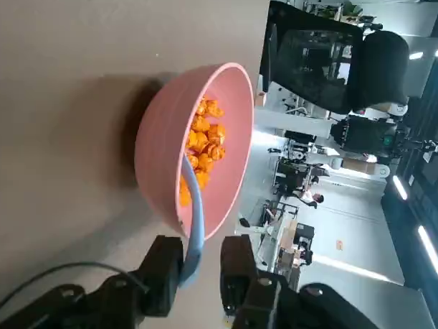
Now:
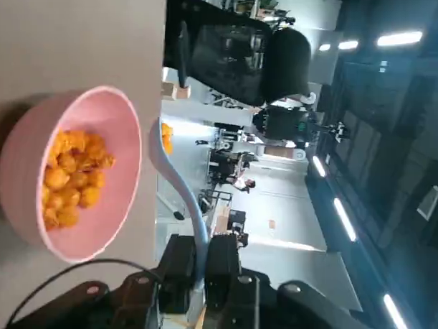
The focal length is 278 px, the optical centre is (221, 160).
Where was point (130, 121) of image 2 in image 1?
[246, 106]
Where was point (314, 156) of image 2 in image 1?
[394, 176]
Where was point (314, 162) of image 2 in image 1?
[394, 183]
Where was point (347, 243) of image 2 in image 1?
[432, 280]
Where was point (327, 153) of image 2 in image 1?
[412, 174]
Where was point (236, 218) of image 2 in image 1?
[303, 233]
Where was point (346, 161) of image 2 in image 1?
[436, 186]
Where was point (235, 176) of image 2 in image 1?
[302, 189]
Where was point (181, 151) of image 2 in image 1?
[252, 158]
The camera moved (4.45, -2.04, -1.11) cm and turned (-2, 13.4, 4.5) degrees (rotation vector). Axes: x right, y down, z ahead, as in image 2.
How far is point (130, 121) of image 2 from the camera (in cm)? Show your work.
In image 1: (246, 106)
Lens distortion: small
With the camera's turn undone = (246, 106) rotated by (2, -13.4, -4.5) degrees = (176, 96)
Shift in x = 176 - 130 = 46 px
Pixels from centre = 176 - 221 = -45 px
Depth = (focal length * move right - pixels from centre * move ahead) / shift = (278 * 4.45 - (-45) * (-1.11)) / 46 = (1237.1 - 49.95) / 46 = 1187.15 / 46 = 25.8 cm
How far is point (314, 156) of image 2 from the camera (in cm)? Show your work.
In image 1: (394, 176)
Lens distortion: small
With the camera's turn undone = (394, 176) rotated by (2, -13.4, -4.5) degrees = (314, 155)
Shift in y = 155 - 156 = -1 px, too small to triangulate
Estimated depth: about 758.5 cm
